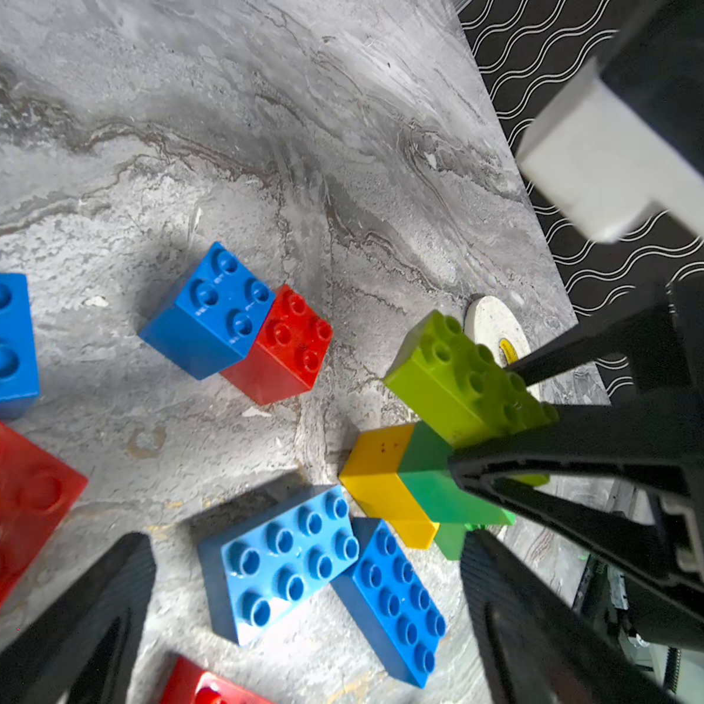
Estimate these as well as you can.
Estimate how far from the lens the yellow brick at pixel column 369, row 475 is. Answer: 19.3 centimetres
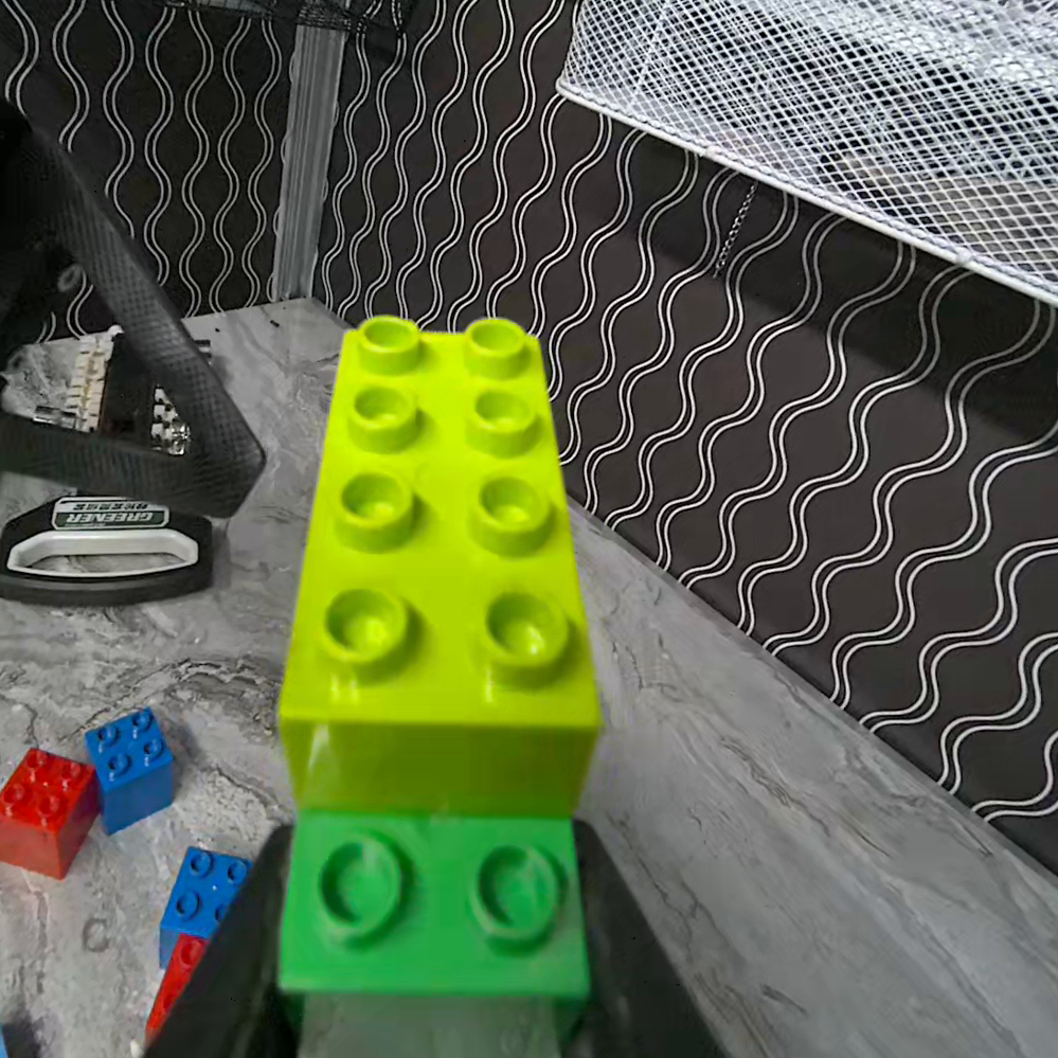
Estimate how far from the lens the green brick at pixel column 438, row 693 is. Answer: 7.1 centimetres
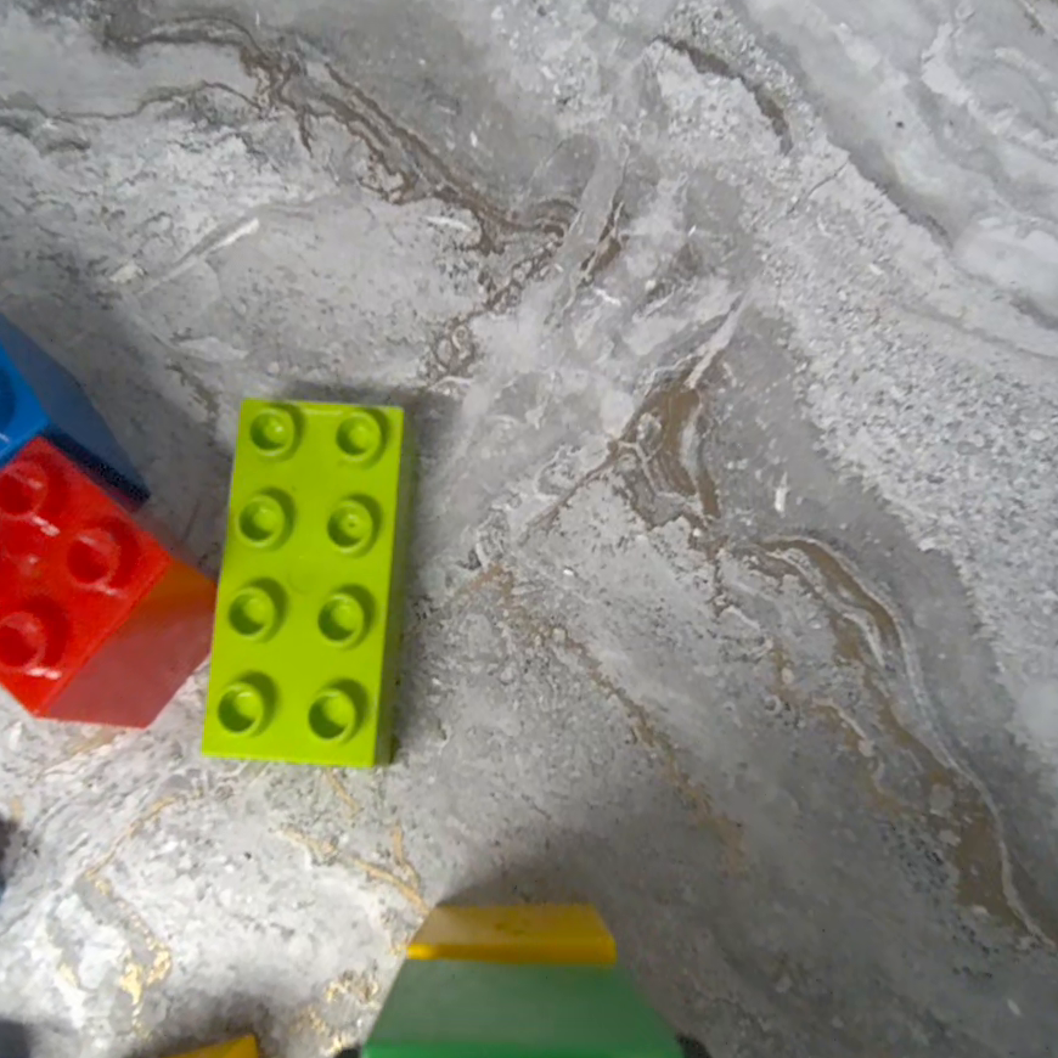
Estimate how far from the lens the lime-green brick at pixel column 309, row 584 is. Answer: 15.1 centimetres
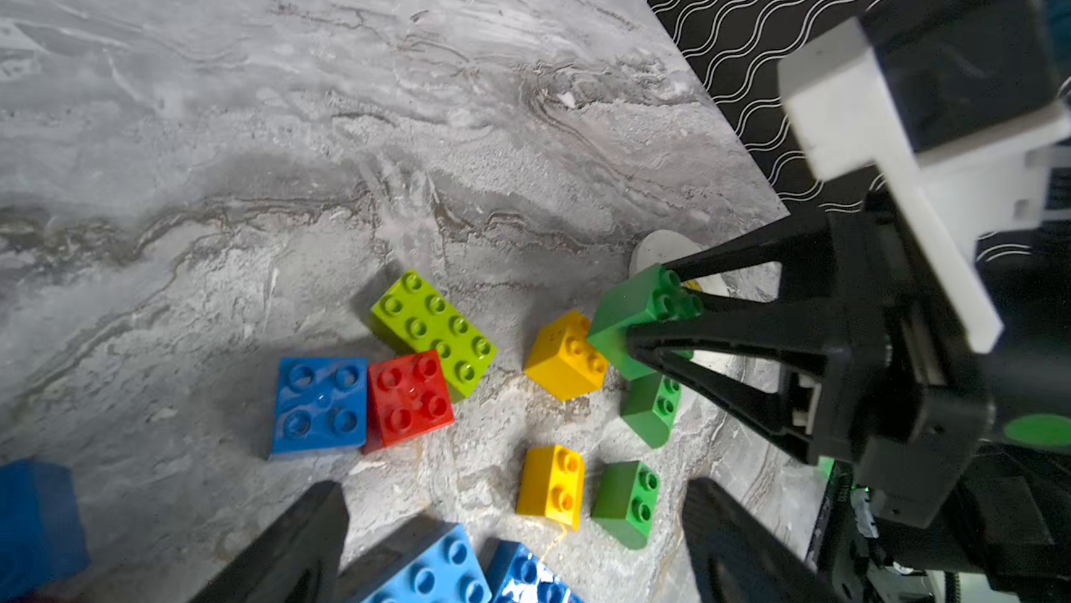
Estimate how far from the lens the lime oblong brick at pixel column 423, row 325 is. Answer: 21.0 centimetres
